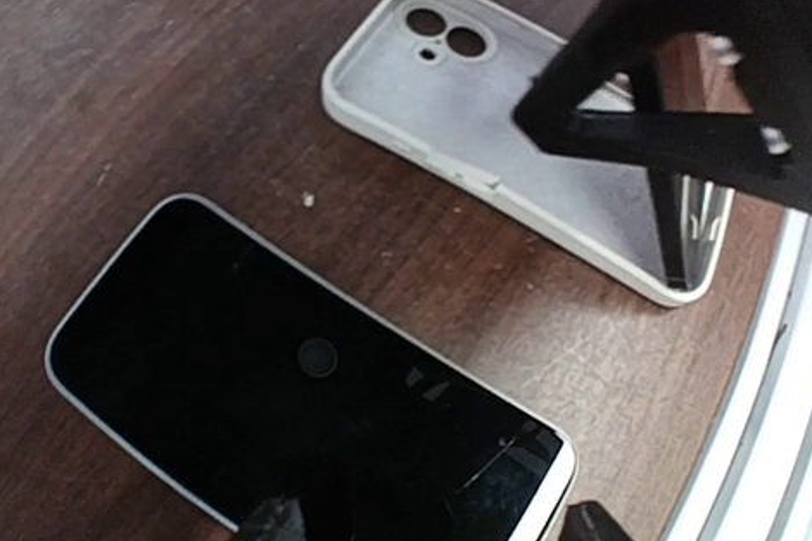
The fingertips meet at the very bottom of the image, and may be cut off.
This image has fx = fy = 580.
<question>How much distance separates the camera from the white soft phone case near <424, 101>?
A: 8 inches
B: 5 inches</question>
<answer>A</answer>
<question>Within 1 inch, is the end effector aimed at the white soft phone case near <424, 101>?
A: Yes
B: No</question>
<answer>B</answer>
